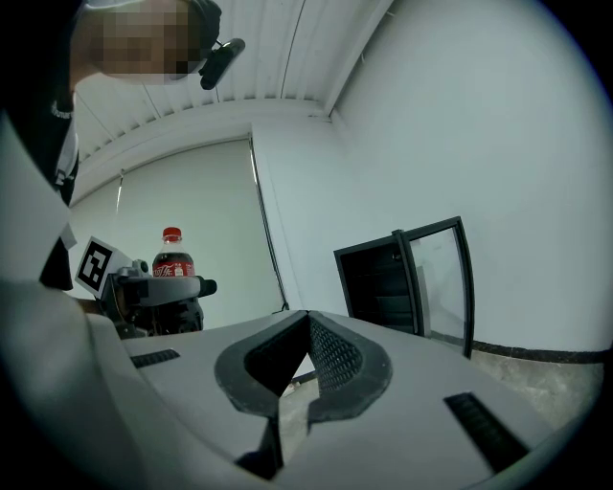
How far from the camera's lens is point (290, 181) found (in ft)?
4.074

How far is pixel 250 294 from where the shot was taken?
121.5 cm

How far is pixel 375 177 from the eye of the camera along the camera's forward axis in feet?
4.105

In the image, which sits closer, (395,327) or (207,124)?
(395,327)

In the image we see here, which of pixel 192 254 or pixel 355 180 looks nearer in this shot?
pixel 192 254

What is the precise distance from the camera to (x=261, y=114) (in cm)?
125.0

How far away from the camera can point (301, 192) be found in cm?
125.0

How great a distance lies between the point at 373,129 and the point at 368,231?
997 millimetres

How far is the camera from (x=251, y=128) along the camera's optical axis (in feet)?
4.106

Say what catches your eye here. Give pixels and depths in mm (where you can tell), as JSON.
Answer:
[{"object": "fridge", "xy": [375, 278], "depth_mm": 918}, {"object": "bottle", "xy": [172, 253]}]

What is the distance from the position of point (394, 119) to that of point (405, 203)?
73.2 cm

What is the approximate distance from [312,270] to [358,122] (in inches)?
60.98

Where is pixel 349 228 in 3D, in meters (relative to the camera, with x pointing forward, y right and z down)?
(1.314, 0.390, -0.137)

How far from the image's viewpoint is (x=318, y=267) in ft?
3.898

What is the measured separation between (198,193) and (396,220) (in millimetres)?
1896

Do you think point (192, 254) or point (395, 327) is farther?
point (192, 254)

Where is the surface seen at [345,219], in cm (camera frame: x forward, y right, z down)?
(131.8, 35.5, -21.9)

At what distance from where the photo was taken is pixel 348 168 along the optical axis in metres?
1.425
